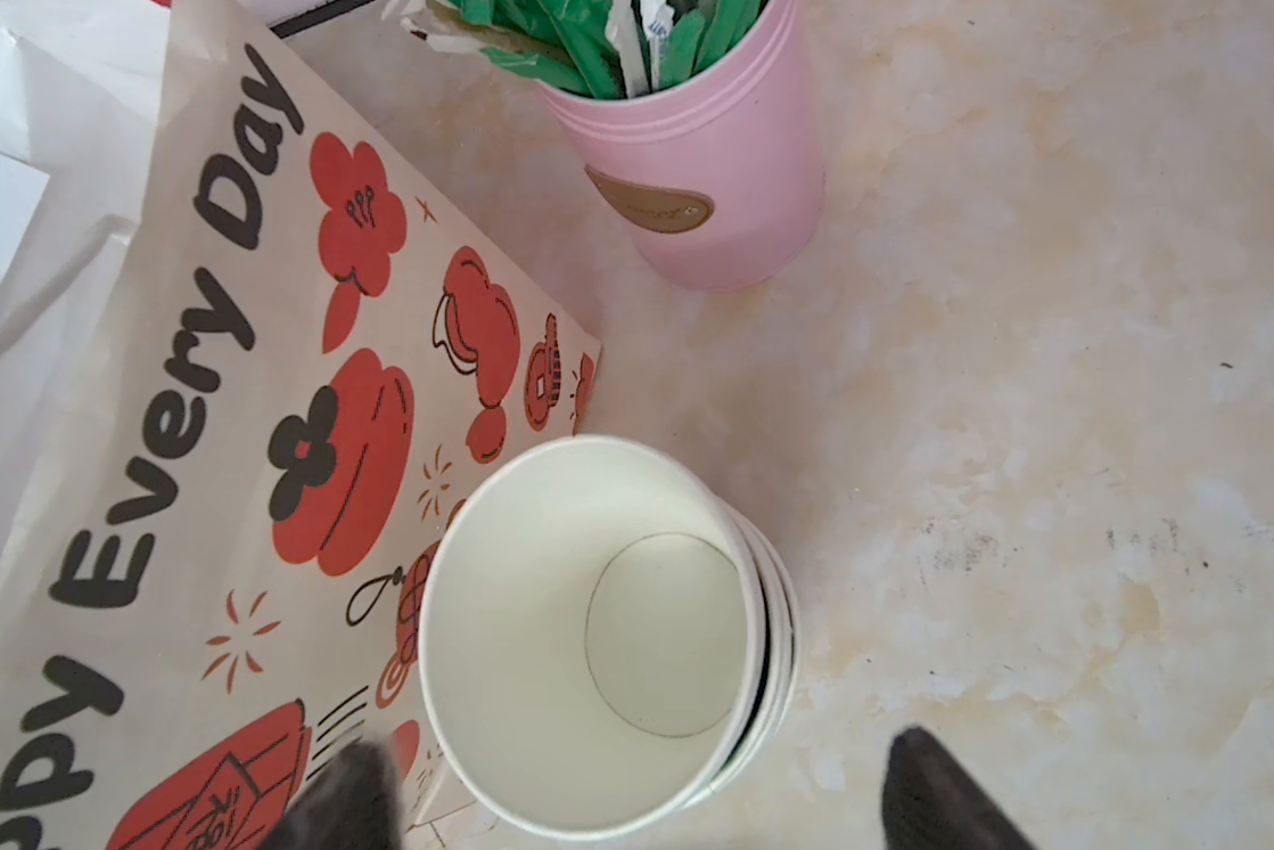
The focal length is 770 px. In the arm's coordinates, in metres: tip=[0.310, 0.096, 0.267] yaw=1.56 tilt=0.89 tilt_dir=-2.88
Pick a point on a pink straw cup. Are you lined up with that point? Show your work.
Pink straw cup: at (705, 156)
Where the gripper would land if it went straight down: (745, 727)
Offset right in the picture ≈ -0.014 m
Offset up in the picture ≈ 0.175 m
Picture right, in the arm's axes = (cos(yaw), sin(yaw)) = (cos(1.56), sin(1.56)) = (0.011, 1.000)
Picture up, in the arm's axes = (-sin(yaw), cos(yaw)) = (-1.000, 0.011)
Move = offset right × picture right + offset up × picture up = -0.014 × (0.011, 1.000) + 0.175 × (-1.000, 0.011) = (-0.175, -0.012) m
New position = tip + move = (0.310, 0.096) + (-0.175, -0.012) = (0.135, 0.084) m
Length of the move = √((-0.175)² + (-0.012)²) = 0.175 m
Lined up (within 0.02 m)? 0.175 ≥ 0.02, so no
